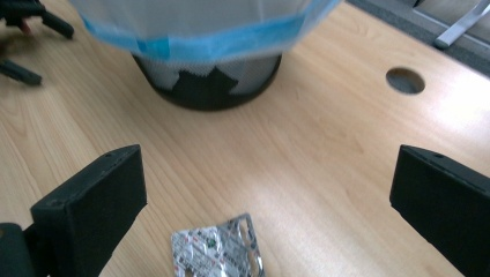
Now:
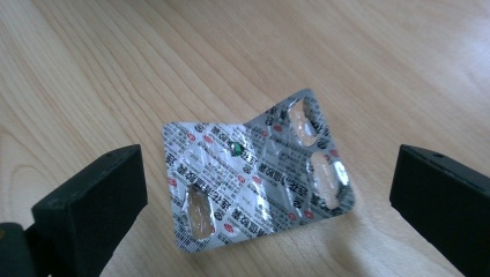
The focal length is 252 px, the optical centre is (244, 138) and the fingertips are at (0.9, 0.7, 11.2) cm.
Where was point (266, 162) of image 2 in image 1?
[227, 251]
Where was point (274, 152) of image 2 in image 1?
[231, 246]
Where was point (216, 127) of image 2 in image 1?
[200, 231]
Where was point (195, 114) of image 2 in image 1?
[188, 218]
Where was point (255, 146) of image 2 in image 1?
[221, 241]
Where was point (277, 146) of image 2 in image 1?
[233, 243]
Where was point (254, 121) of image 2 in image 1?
[222, 225]
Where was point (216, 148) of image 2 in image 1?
[199, 244]
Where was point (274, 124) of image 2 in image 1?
[231, 229]
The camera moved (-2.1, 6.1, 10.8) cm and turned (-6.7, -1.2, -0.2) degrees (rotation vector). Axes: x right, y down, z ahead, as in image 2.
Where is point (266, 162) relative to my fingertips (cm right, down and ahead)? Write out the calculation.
In image 1: (227, 251)
Lens distortion: small
Corrected for the turn = (227, 251) rotated by (6.7, 1.2, 0.2) degrees = (233, 217)
Disparity in y = 217 - 162 = 55 px
Pixels from centre = 217 - 138 = 79 px
Depth = (focal length * move down - pixels from centre * move ahead) / disparity = (252 * 6.1 - 79 * 10.8) / 55 = (1537.2 - 853.2) / 55 = 684 / 55 = 12.4 cm
Right of the camera = (x - centre x) * depth / focal length = (266 - 244) * 12.4 / 252 = 1.1 cm
Down from the camera = (y - centre y) * depth / focal length = (162 - 138) * 12.4 / 252 = 1.2 cm
Offset = (right, down, depth) - fingertips = (1.1, 1.2, 12.4) - (0.9, 0.7, 11.2) = (0.2, 0.5, 1.2) cm
Is that point where the fingertips would close? maybe
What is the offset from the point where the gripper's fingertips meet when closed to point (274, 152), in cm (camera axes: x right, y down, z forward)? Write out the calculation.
In image 1: (231, 246)
Lens distortion: small
Corrected for the turn = (231, 246) rotated by (6.7, 1.2, 0.2) degrees = (236, 213)
Disparity in y = 213 - 152 = 61 px
Pixels from centre = 213 - 138 = 75 px
Depth = (focal length * move down - pixels from centre * move ahead) / disparity = (252 * 6.1 - 75 * 10.8) / 61 = (1537.2 - 810) / 61 = 727.2 / 61 = 11.9 cm
Right of the camera = (x - centre x) * depth / focal length = (274 - 244) * 11.9 / 252 = 1.4 cm
Down from the camera = (y - centre y) * depth / focal length = (152 - 138) * 11.9 / 252 = 0.7 cm
Offset = (right, down, depth) - fingertips = (1.4, 0.7, 11.9) - (0.9, 0.7, 11.2) = (0.5, 0.0, 0.7) cm
Is that point where the fingertips would close? maybe
